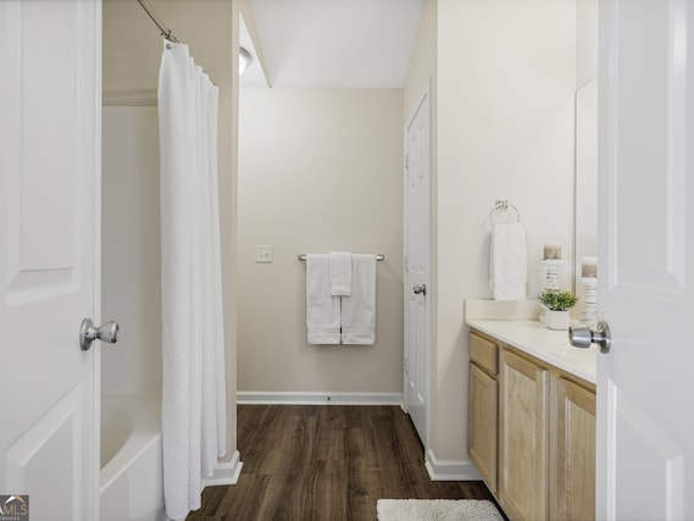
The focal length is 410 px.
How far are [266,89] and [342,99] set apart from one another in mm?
566

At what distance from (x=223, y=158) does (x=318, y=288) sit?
1288mm

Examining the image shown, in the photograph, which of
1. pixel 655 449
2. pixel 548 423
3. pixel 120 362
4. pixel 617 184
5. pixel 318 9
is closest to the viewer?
pixel 655 449

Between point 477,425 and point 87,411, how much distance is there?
158cm

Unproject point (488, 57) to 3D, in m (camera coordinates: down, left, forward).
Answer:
(-0.96, -0.67, 1.95)

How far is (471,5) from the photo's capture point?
194cm

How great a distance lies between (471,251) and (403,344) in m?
1.29

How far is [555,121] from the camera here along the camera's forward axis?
1946 mm

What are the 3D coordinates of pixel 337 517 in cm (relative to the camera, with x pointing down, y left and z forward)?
(106, 4, 168)

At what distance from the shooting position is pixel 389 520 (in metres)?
1.66

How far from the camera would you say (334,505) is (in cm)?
177

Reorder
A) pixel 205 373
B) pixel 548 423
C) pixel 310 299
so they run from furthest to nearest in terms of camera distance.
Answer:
pixel 310 299 → pixel 205 373 → pixel 548 423

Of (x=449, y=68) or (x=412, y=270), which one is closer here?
(x=449, y=68)

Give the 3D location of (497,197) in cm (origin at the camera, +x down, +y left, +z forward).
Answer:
(-30, -72, 197)

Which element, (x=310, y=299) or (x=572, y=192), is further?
(x=310, y=299)

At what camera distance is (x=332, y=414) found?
112 inches

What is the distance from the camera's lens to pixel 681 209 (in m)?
0.53

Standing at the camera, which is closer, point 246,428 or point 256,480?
point 256,480

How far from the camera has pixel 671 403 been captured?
54cm

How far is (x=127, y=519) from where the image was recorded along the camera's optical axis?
1.26 m

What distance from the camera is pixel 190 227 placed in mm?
1492

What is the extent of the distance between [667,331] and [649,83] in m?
0.36

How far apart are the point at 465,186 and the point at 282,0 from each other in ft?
4.98
